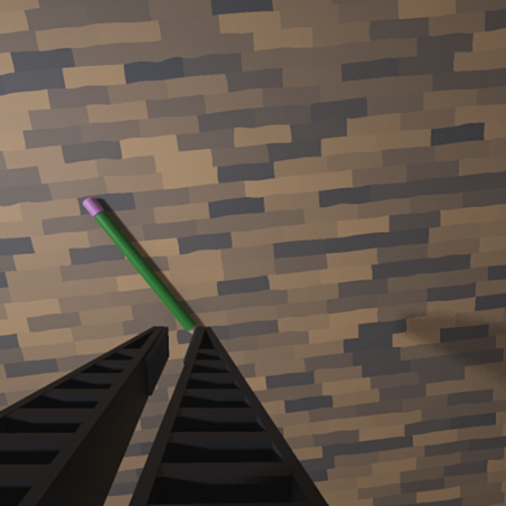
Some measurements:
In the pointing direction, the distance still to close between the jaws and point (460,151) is 11.7 cm.
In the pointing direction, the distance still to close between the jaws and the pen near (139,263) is 10.5 cm.
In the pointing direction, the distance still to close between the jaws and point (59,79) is 11.5 cm.
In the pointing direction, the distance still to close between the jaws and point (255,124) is 11.6 cm.
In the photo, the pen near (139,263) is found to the left of the gripper.
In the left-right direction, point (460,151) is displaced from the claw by 17.3 cm to the right.
